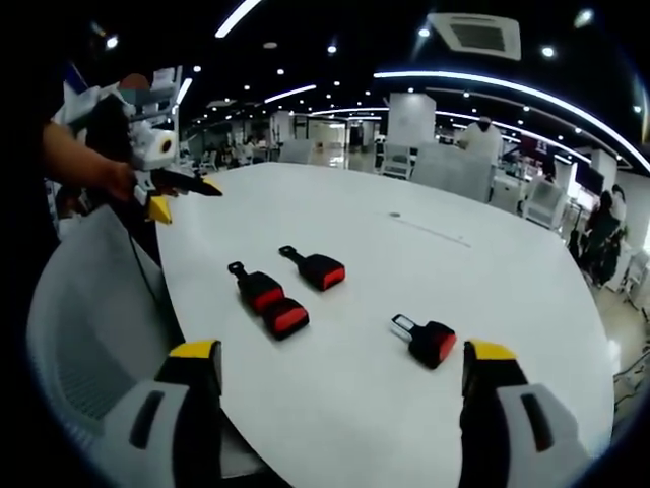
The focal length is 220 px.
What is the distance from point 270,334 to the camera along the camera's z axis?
0.815ft

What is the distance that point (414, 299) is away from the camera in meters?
0.313

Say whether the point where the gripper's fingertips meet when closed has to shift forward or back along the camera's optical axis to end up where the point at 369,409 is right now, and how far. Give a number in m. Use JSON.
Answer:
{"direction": "forward", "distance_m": 0.041}

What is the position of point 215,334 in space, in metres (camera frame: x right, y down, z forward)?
(-0.155, 0.114, 0.237)

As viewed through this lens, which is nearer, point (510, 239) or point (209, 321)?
point (209, 321)

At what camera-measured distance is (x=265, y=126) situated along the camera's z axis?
5.611 metres

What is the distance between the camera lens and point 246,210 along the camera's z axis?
647 mm

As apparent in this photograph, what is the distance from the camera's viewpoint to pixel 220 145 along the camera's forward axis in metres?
5.193

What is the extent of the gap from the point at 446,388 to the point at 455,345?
7.0 centimetres

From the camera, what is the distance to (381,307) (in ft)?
0.978

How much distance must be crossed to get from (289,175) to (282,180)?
152 mm

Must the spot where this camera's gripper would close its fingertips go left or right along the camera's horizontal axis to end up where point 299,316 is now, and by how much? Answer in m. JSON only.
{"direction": "left", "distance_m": 0.045}

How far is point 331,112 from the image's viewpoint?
18.746 feet

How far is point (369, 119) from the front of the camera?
215.26 inches

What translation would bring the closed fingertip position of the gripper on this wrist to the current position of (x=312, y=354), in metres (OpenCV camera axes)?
(-0.028, 0.061, 0.102)

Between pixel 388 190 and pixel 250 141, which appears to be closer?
pixel 388 190

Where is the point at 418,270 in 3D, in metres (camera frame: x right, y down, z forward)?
(0.162, 0.042, 0.382)

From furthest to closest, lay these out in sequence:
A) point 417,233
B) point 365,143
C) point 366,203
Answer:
point 365,143
point 366,203
point 417,233

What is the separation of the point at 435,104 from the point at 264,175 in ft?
16.649

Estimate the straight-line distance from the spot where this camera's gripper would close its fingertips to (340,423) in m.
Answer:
0.108

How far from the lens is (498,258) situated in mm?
425

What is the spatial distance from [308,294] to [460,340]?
23.4cm

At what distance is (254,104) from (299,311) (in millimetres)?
7000

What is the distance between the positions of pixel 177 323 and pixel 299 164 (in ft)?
5.336

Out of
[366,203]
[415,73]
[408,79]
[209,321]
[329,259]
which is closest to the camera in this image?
[209,321]

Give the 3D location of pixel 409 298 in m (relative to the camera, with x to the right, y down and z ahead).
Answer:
(0.120, 0.078, 0.314)

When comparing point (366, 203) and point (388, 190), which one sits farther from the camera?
point (388, 190)
